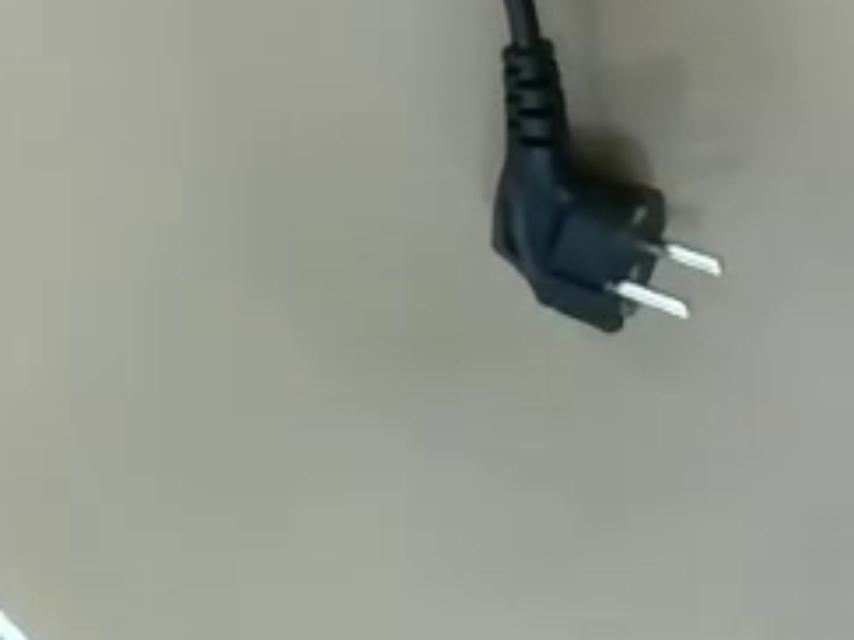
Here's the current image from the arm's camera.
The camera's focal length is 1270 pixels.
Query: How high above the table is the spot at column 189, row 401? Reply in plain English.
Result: Its height is 0.0 cm.
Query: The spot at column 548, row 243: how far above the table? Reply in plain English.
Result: It's 2.7 cm up.
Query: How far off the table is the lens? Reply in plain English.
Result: It's 30.6 cm up.
